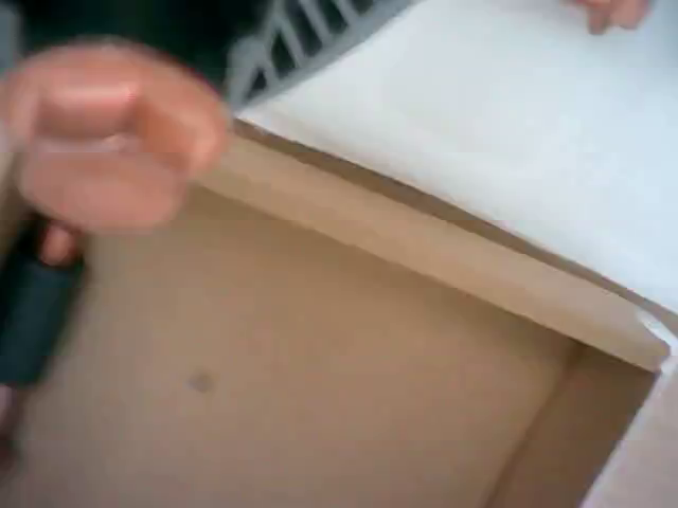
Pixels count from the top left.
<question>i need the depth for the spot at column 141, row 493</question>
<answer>22.8 centimeters</answer>
